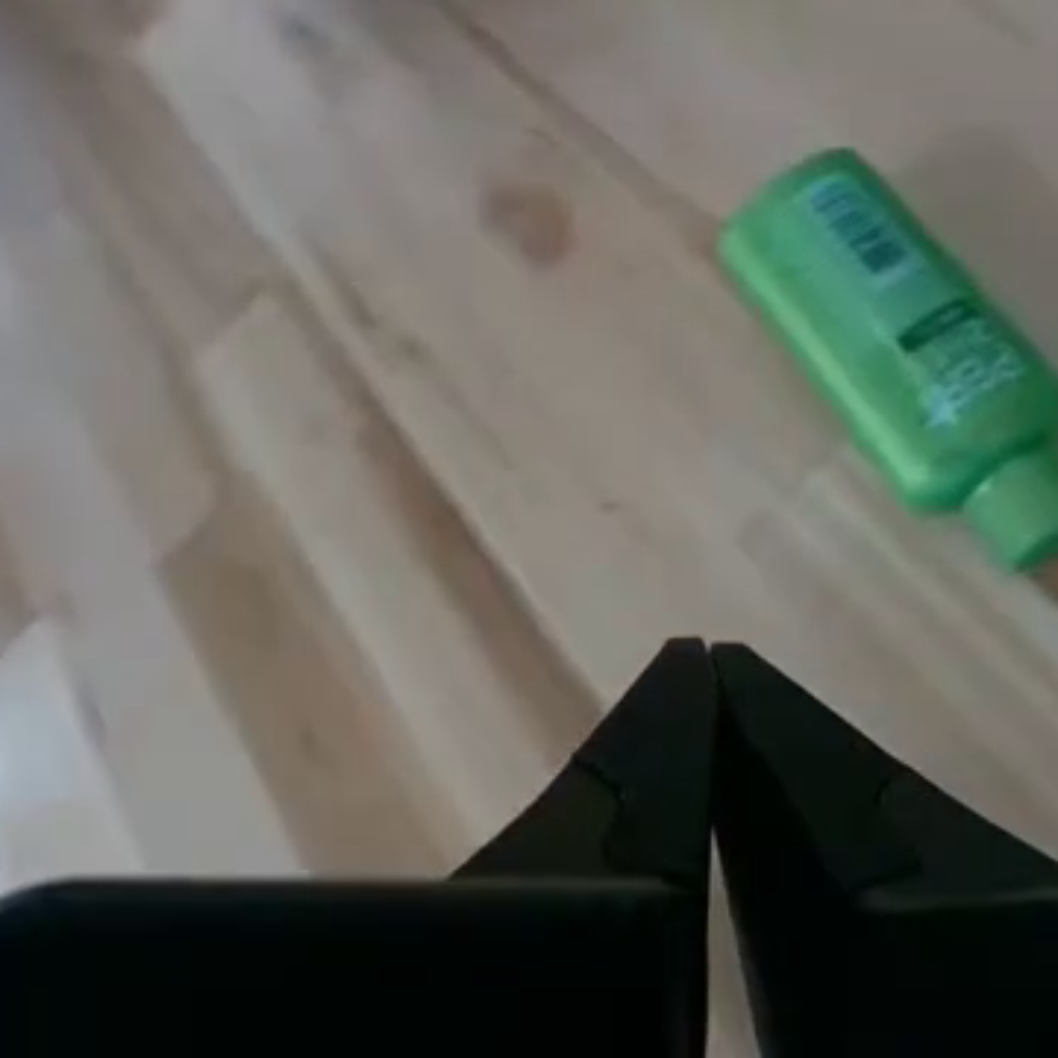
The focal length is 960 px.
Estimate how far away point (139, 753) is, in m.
0.266
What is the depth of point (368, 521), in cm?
25.6
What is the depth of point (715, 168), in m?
0.243
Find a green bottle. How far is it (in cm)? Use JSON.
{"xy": [950, 398], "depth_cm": 17.9}
